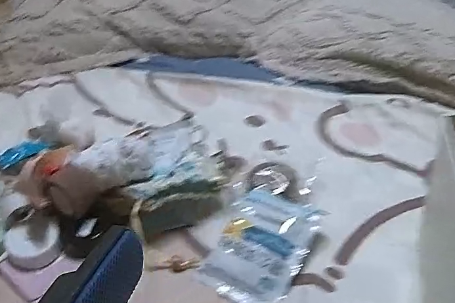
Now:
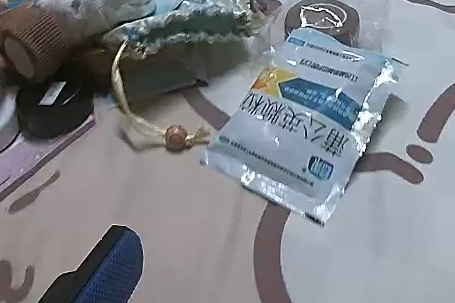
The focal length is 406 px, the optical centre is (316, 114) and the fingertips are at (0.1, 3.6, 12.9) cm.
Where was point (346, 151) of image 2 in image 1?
[284, 273]
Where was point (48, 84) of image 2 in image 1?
[82, 220]
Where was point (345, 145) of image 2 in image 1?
[283, 270]
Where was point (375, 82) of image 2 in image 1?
[304, 228]
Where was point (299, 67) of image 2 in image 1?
[254, 218]
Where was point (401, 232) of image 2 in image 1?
out of view
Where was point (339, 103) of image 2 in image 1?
[279, 242]
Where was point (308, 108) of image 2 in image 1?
[260, 246]
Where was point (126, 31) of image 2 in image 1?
[140, 191]
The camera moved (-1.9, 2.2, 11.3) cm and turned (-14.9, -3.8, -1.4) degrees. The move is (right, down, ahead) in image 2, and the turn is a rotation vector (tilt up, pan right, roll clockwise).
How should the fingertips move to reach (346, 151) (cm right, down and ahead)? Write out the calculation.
Match in image 1: (284, 273)
Lens distortion: noticeable, but triangulation still works here
Without the rotation = (284, 273) rotated by (14.9, 3.8, 1.4) degrees = (310, 159)
Parallax in x = 310 - 346 = -36 px
Pixels from centre = 310 - 316 = -6 px
Depth = (focal length · move right - pixels from centre · move ahead) / parallax = (406 · (-1.9) - (-6) · 11.3) / (-36) = (-771.4 - (-67.8)) / (-36) = -703.6 / (-36) = 19.5 cm
Right of the camera = (x - centre x) · depth / focal length = (346 - 316) · 19.5 / 406 = 1.4 cm
Down from the camera = (y - centre y) · depth / focal length = (151 - 114) · 19.5 / 406 = 1.8 cm
From the fingertips = (right, down, depth) - fingertips = (1.4, 1.8, 19.5) - (0.1, 3.6, 12.9) = (1.3, -1.8, 6.6) cm
Is that point where the fingertips would close? no
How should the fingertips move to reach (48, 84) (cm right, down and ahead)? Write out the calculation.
Match in image 1: (82, 220)
Lens distortion: noticeable, but triangulation still works here
Without the rotation = (82, 220) rotated by (14.9, 3.8, 1.4) degrees = (122, 105)
Parallax in x = 122 - 48 = 74 px
Pixels from centre = 122 - 316 = -194 px
Depth = (focal length · move right - pixels from centre · move ahead) / parallax = (406 · (-1.9) - (-194) · 11.3) / 74 = (-771.4 - (-2192.2)) / 74 = 1420.8 / 74 = 19.2 cm
Right of the camera ≈ -15.0 cm
Down from the camera ≈ -1.7 cm
From the fingertips = (right, down, depth) - fingertips = (-15.0, -1.7, 19.2) - (0.1, 3.6, 12.9) = (-15.1, -5.3, 6.3) cm
Is that point where the fingertips would close? no
